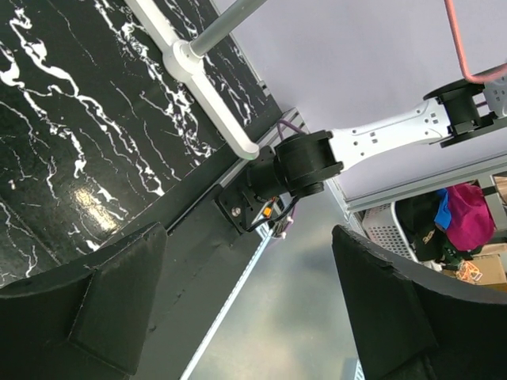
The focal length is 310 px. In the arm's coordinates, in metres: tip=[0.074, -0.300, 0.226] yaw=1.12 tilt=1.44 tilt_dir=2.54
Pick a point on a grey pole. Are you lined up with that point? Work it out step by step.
Grey pole: pixel (230, 24)
Spot straight below the gripper: (72, 290)
Gap right in the picture: about 0.054 m
Gap up in the picture: about 0.328 m
Picture right, in the arm's axes = (cos(yaw), sin(yaw)) = (cos(1.12), sin(1.12)) = (0.436, 0.900)
Picture up, in the arm's axes = (-sin(yaw), cos(yaw)) = (-0.900, 0.436)
Move = gap right * picture right + gap up * picture up = 0.054 * (0.436, 0.900) + 0.328 * (-0.900, 0.436) = (-0.272, 0.192) m
Target = tip + move = (0.074, -0.300) + (-0.272, 0.192) = (-0.198, -0.108) m
Length of the move = sqrt((-0.272)^2 + 0.192^2) = 0.333 m
Lined up (within 0.02 m)? 0.333 >= 0.02, so no
